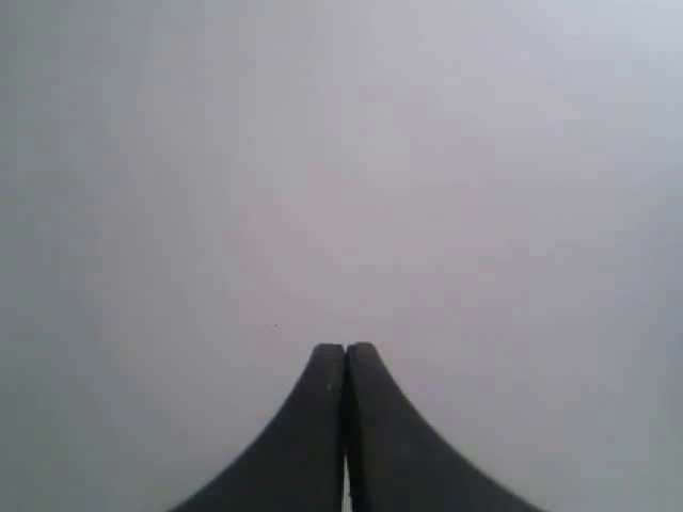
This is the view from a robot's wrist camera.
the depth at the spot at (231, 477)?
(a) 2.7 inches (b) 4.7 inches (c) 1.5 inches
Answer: a
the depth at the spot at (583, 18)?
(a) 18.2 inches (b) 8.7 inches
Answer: a
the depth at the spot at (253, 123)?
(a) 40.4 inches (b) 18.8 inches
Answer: b
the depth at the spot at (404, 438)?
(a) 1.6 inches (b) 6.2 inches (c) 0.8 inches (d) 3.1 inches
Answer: d
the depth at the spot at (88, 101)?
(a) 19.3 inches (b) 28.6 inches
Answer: a
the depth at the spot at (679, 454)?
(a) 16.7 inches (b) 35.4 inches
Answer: a
